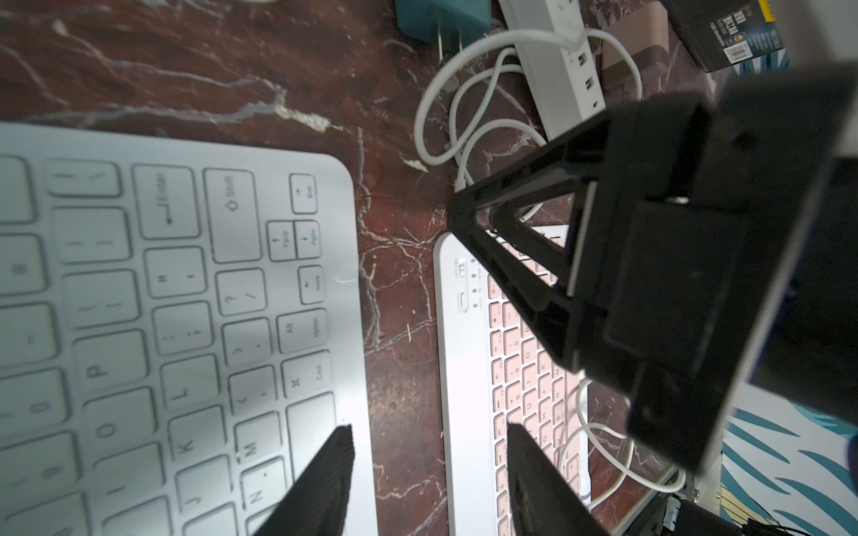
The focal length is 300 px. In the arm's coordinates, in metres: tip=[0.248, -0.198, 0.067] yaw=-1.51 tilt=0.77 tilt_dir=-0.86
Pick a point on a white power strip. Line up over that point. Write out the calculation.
White power strip: at (561, 75)
Going straight down, the gripper lands at: (360, 384)
Gap right in the picture ≈ 0.115 m
Gap up in the picture ≈ 0.153 m
Picture right, in the arm's axes = (cos(yaw), sin(yaw)) = (cos(-1.51), sin(-1.51)) = (0.061, -0.998)
Picture up, in the arm's axes = (-sin(yaw), cos(yaw)) = (0.998, 0.061)
Move = gap right × picture right + gap up × picture up = 0.115 × (0.061, -0.998) + 0.153 × (0.998, 0.061) = (0.160, -0.105) m
New position = tip + move = (0.248, -0.198) + (0.160, -0.105) = (0.408, -0.303) m
Distance to move = √(0.160² + (-0.105)²) = 0.191 m
Lined up before the move (within 0.02 m)? 0.191 ≥ 0.02, so no
